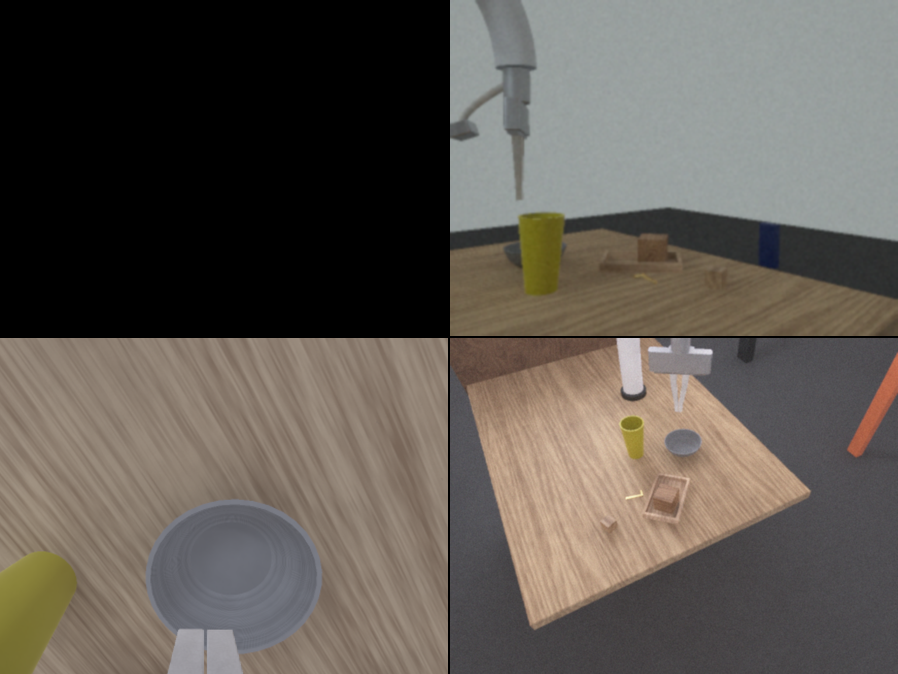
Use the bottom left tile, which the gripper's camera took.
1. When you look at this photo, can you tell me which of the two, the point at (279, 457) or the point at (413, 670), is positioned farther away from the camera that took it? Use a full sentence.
In terms of distance to the camera, between the point at (279, 457) and the point at (413, 670) the larger belongs to the point at (413, 670).
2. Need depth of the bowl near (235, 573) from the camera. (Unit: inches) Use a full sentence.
The bowl near (235, 573) sits 9.9 inches from the camera.
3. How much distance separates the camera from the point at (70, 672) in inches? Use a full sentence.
In camera coordinates, the point at (70, 672) has a depth of 11.1 inches.
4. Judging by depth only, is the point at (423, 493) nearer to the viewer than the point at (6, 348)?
No.
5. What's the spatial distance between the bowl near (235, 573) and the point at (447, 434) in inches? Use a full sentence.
Measured in 3D, the distance from the bowl near (235, 573) to the point at (447, 434) is 6.3 inches.
